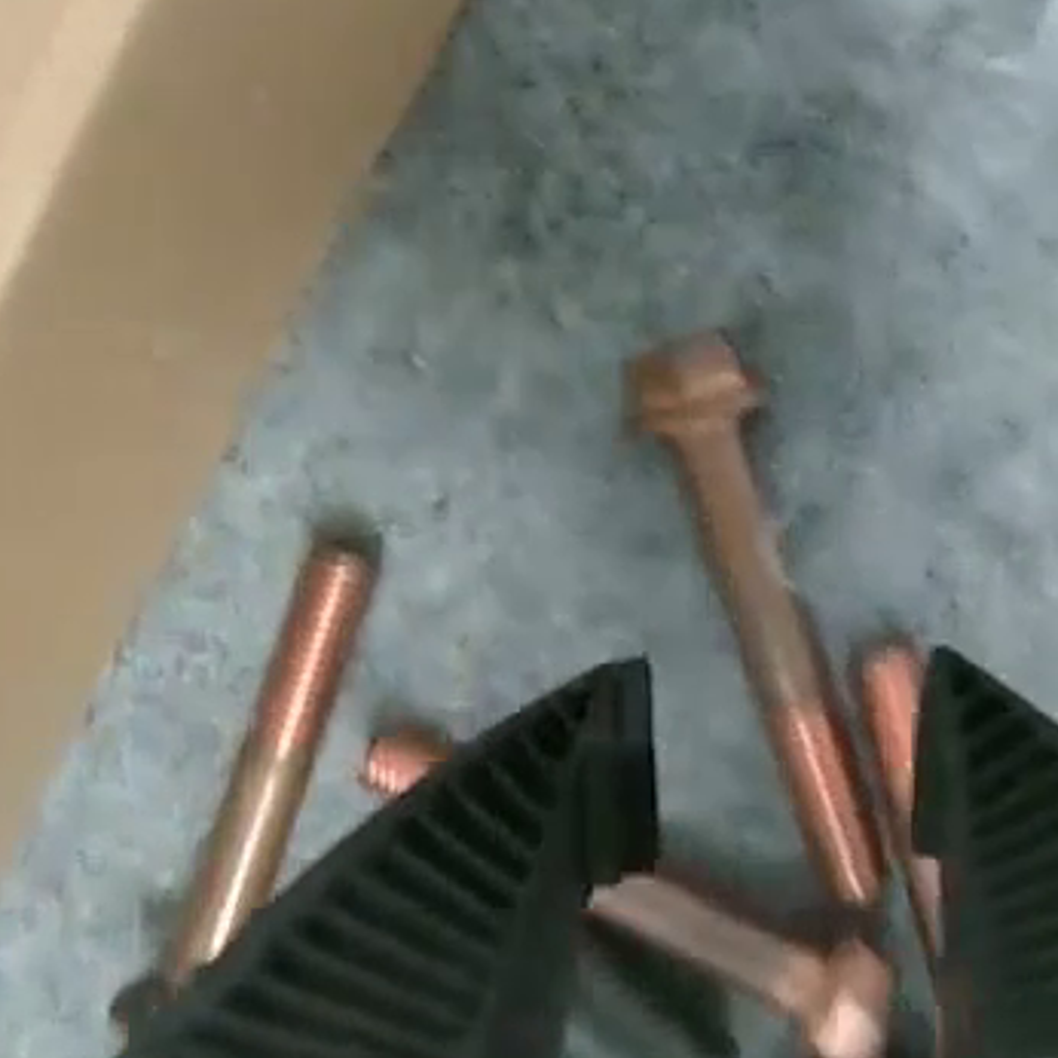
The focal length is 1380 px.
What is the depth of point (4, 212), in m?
0.12
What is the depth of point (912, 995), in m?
0.18
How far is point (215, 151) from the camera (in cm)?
13.6
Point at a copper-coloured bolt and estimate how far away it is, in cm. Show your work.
Position in the image: (689, 389)
Opposite edges: (674, 344), (880, 855)
Span in pixels = √((880 − 674)² + (855 − 344)²) = 551 px
Real span ≈ 7.2 cm
Depth = focal length × real span / span in pixels = 1380 × 7.2 / 551 = 18.0 cm
